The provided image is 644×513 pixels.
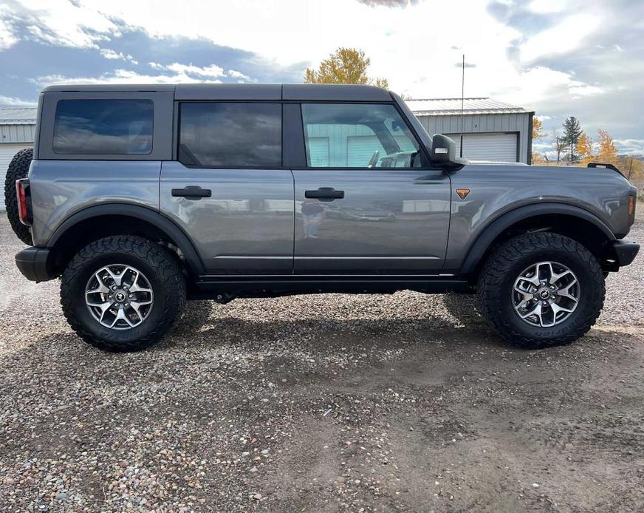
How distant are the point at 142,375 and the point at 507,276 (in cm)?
278

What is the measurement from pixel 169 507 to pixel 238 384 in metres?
1.17

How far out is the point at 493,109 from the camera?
16.5 m

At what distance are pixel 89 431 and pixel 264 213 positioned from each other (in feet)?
5.95

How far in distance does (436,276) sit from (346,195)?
0.99m

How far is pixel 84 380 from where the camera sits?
3.27 meters

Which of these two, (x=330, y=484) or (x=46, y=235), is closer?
(x=330, y=484)

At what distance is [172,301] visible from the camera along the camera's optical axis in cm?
366

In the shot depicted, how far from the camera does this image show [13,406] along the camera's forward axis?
2.91 meters

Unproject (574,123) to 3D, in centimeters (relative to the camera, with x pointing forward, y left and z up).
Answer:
(6769, -3589, 1891)

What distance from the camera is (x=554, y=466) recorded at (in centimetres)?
230

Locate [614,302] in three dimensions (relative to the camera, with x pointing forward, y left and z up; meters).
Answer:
(5.14, -3.16, -0.50)

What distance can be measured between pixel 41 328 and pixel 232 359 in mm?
2168

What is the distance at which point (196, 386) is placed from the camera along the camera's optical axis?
10.4 feet

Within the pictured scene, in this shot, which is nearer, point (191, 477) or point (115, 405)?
point (191, 477)

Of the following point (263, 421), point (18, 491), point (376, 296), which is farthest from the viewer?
point (376, 296)

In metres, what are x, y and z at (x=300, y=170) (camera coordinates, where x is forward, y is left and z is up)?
(3.65, 0.16, 0.66)

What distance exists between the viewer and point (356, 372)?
3.38m

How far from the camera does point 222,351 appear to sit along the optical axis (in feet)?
12.4

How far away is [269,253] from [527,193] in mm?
2037

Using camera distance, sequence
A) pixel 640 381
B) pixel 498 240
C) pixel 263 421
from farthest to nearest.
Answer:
1. pixel 498 240
2. pixel 640 381
3. pixel 263 421

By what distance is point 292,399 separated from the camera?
2965 mm

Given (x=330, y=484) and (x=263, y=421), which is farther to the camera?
(x=263, y=421)
